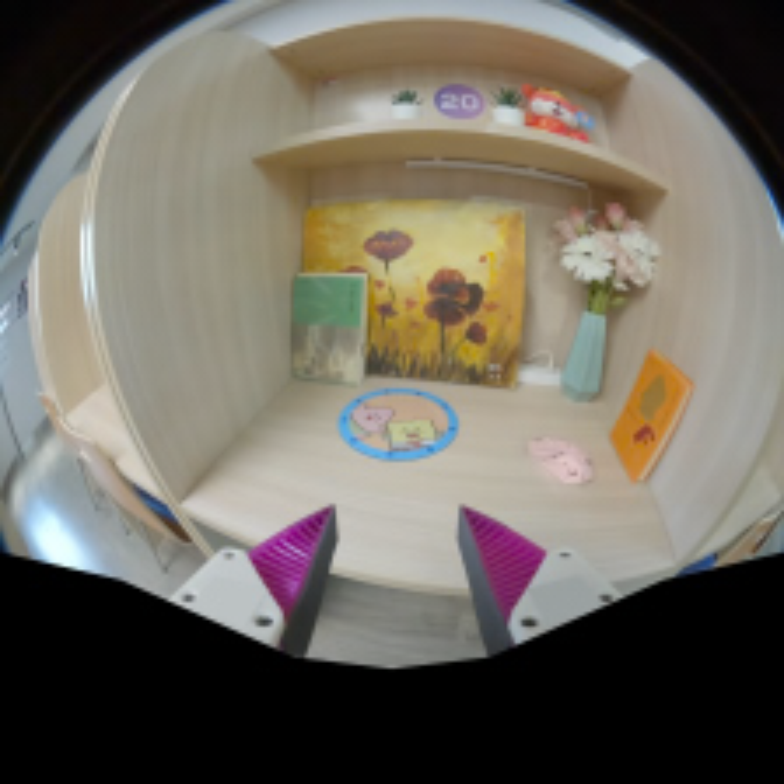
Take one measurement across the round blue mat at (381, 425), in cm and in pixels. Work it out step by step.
Physical span ≈ 20.8 cm
Opposite edges: (341, 425), (456, 425)
Span in the image = 456 - 341 = 115 px
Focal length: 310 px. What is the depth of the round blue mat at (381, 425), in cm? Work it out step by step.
Depth = focal length × physical span / span in the image = 310 × 20.8 / 115 = 56.1 cm
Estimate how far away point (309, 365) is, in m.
0.68
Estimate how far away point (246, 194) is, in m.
0.42
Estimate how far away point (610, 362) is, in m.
0.57
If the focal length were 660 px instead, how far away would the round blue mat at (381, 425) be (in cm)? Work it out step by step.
Depth = focal length × physical span / span in the image = 660 × 20.8 / 115 = 119.4 cm
